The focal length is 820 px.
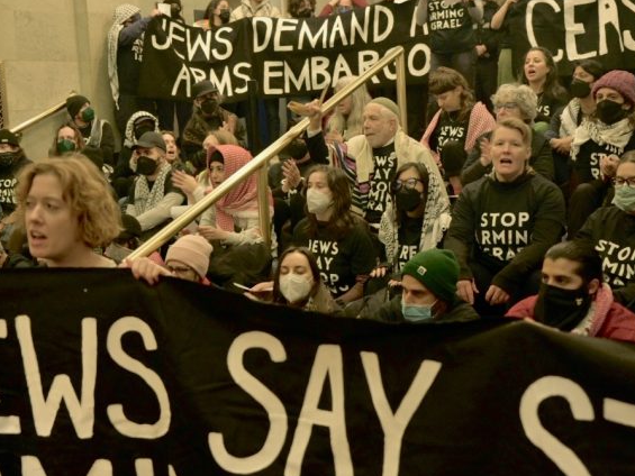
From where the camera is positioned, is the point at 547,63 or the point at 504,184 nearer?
the point at 504,184

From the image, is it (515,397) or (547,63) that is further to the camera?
(547,63)

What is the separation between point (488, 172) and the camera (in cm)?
560

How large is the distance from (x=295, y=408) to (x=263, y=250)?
3.37 metres

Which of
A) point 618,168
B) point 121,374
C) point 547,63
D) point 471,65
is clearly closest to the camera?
point 121,374

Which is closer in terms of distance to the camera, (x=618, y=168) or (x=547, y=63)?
(x=618, y=168)

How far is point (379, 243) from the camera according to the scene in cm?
522

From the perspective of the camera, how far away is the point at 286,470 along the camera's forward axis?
2222 millimetres

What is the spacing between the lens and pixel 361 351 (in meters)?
2.10

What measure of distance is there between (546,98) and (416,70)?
1.29 metres

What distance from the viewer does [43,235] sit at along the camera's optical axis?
271cm

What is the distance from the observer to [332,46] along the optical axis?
8.16 m

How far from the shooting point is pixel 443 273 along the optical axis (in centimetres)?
360

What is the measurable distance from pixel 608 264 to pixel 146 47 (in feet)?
20.7

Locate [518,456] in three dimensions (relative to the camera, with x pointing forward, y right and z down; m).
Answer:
(1.93, 0.46, 0.50)

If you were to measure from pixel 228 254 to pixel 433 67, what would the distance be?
3.64m

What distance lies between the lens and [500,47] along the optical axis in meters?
8.16

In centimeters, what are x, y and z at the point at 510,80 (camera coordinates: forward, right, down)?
(846, 196, -161)

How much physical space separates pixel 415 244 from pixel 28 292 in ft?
9.56

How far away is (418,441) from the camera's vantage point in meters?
2.04

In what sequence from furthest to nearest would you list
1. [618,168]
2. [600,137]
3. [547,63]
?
1. [547,63]
2. [600,137]
3. [618,168]

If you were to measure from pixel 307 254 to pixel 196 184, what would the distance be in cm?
237

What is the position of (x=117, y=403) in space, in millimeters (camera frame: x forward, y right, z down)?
(2440, -605, 501)
